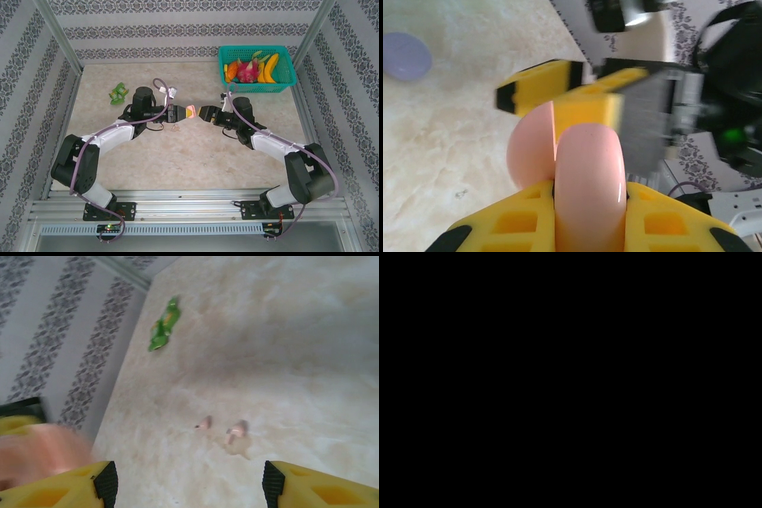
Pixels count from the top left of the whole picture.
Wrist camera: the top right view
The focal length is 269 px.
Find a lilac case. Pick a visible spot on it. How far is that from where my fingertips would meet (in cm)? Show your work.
Where the fingertips would meet: at (590, 198), depth ≈ 9.4 cm
Lilac case: at (401, 56), depth ≈ 25.3 cm
Forward = object depth - fingertip depth = 25.3 - 9.4 = 15.9 cm
Right of the fingertips ≈ -17.8 cm
Down from the fingertips ≈ -7.6 cm
Distance = √(forward² + right² + down²) = √(15.9² + (-17.8)² + (-7.6)²) = 25.0 cm
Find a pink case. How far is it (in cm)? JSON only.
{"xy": [584, 186], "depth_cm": 6.8}
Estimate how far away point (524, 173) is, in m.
0.097
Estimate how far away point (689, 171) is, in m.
0.767
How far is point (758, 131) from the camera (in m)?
0.228
